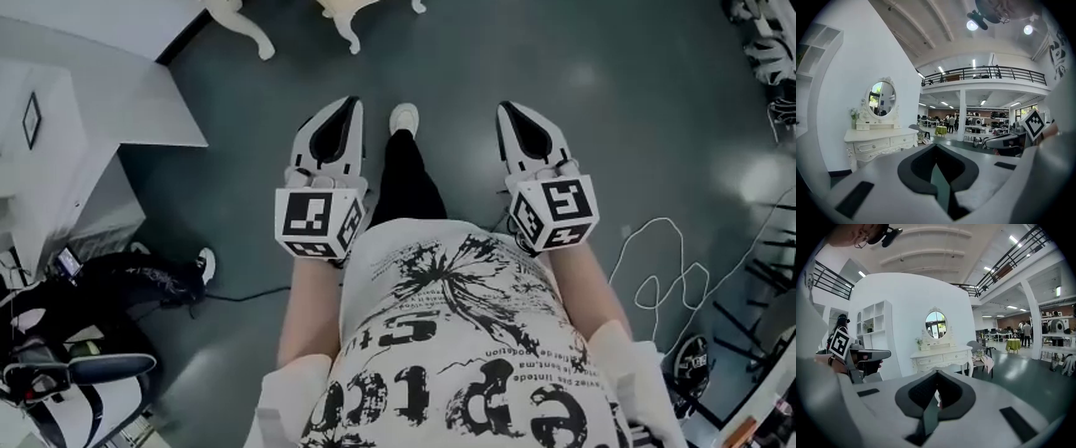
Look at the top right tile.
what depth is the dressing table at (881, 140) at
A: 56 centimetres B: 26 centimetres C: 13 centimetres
A
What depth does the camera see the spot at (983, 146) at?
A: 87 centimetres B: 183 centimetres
B
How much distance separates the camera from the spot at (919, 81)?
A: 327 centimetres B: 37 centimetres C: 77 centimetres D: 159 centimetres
D
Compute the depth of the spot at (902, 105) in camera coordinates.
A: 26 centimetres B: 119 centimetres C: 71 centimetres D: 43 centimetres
B
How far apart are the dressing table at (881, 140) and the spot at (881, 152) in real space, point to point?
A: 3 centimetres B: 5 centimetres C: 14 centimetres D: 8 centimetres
C
